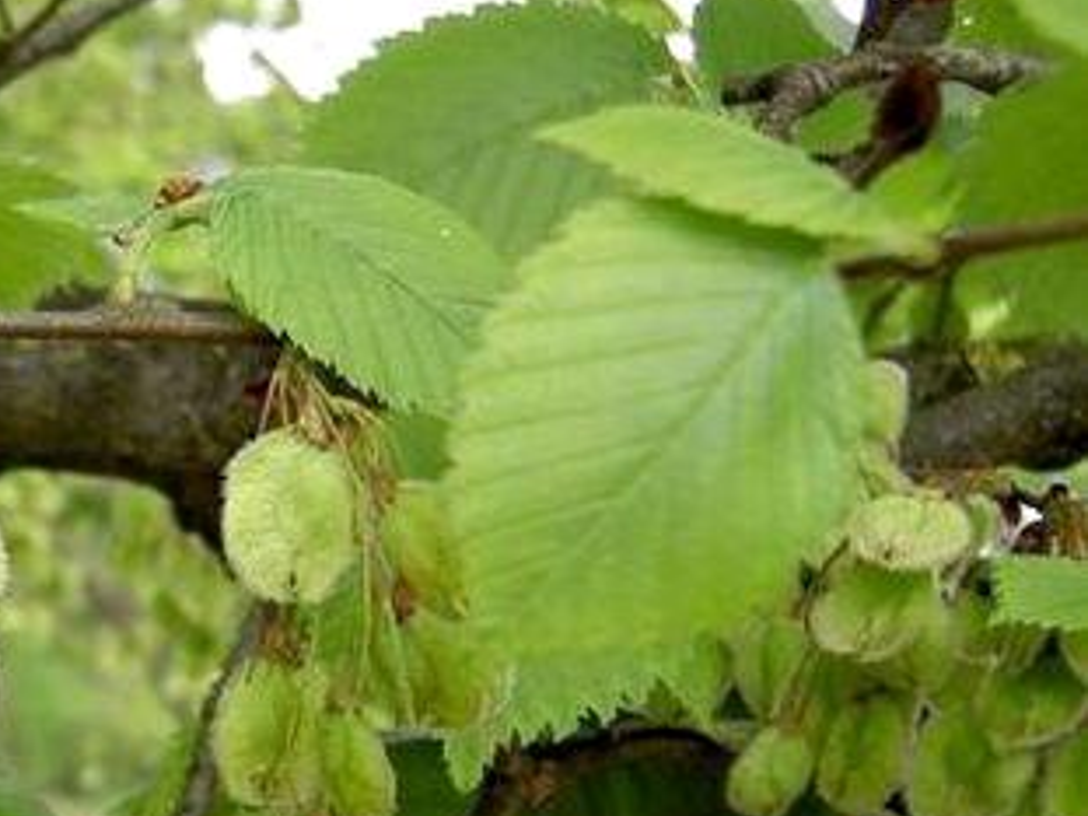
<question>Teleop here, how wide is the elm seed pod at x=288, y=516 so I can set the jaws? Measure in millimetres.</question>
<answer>13 mm</answer>
